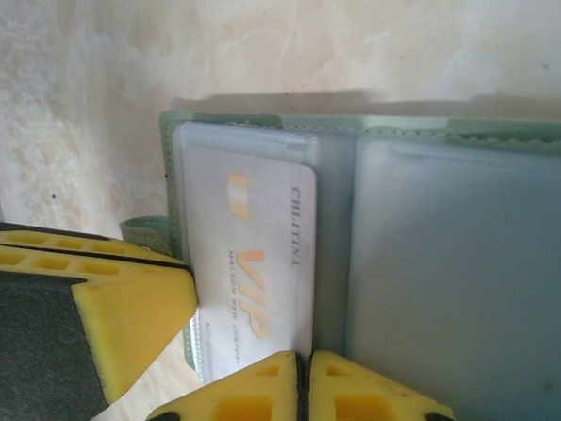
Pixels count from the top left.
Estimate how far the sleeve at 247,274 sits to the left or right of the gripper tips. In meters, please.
0.016 m left
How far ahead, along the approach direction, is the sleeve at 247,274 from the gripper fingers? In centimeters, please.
1.9 cm
